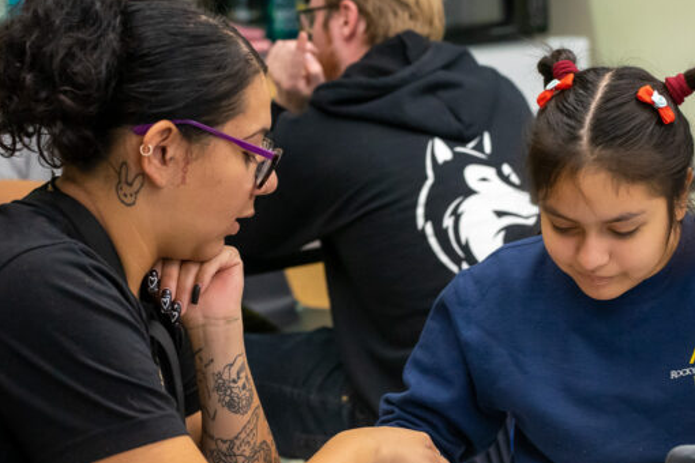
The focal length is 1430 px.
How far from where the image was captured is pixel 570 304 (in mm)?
1527

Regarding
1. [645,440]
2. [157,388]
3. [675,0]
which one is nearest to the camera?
[157,388]

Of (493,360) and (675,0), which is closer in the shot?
(493,360)

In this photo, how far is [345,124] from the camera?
2.21 m

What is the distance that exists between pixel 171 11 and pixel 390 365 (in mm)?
1040

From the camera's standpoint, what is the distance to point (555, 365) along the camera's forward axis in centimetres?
151

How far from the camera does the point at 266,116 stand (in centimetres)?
137

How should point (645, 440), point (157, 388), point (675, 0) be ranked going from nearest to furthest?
point (157, 388), point (645, 440), point (675, 0)

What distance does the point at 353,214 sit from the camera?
2180 mm

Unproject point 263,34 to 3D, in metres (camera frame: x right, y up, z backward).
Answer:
(-0.25, 0.58, -4.28)

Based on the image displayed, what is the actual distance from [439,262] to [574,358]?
2.18 ft

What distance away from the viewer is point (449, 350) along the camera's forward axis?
1552mm

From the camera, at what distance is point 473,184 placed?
7.18 ft

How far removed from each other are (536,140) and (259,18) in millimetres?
3101

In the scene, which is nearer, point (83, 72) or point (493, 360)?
point (83, 72)

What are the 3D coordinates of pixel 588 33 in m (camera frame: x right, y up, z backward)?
(0.73, 0.60, -4.33)

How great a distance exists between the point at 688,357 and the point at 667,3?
264cm

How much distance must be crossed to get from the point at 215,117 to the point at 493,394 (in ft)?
1.46

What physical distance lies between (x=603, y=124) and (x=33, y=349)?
0.64 meters

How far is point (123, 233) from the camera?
4.40ft

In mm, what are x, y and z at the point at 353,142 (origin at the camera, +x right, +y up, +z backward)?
(10, 136, -2188)

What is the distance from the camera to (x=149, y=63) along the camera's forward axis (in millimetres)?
1303

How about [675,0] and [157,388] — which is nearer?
[157,388]
